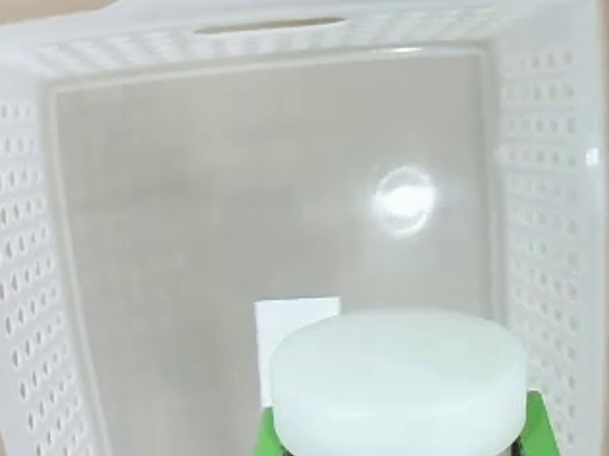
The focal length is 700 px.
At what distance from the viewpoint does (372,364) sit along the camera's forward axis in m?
0.132

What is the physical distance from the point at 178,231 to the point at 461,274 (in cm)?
12.1

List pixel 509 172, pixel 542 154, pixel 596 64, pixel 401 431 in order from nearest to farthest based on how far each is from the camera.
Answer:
pixel 401 431, pixel 596 64, pixel 542 154, pixel 509 172

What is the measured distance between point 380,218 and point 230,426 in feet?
0.369

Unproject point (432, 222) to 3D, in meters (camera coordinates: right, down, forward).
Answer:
(0.054, -0.003, 0.290)

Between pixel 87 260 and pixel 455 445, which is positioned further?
pixel 87 260

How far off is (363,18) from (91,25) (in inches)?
3.47

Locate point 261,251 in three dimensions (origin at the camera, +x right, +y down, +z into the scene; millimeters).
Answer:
(-18, 9, 288)

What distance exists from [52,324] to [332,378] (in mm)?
172

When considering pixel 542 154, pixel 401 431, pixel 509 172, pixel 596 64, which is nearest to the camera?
pixel 401 431

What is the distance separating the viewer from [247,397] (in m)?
0.297

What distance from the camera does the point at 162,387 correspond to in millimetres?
294

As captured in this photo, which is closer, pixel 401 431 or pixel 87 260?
pixel 401 431

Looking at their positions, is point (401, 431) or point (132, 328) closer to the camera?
point (401, 431)

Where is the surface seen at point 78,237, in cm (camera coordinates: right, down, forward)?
(-9.4, 0.4, 28.1)

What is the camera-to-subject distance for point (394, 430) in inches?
4.61

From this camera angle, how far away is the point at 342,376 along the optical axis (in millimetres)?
129

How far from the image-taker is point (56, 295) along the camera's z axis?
10.75 inches

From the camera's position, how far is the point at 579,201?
0.224m

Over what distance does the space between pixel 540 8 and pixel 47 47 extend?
0.160 meters

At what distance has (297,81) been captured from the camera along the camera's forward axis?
27.8cm

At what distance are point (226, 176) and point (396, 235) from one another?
74mm

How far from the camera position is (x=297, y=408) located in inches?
4.96
